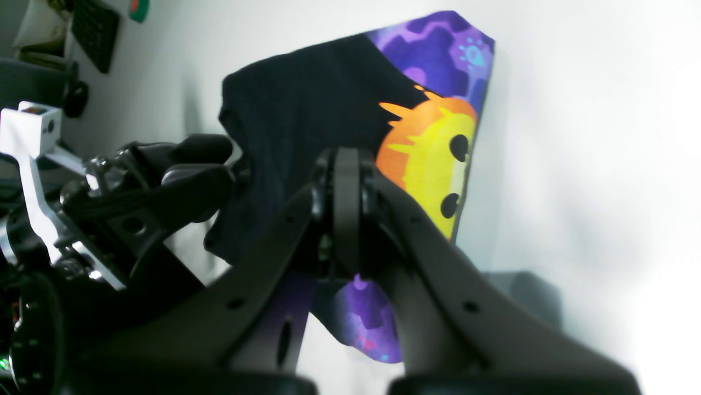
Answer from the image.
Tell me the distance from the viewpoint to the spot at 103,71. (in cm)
~64.6 cm.
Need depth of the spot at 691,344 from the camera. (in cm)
~13.5 cm.
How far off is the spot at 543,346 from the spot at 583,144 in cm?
~15.7 cm.
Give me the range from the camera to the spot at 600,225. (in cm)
~15.8 cm.
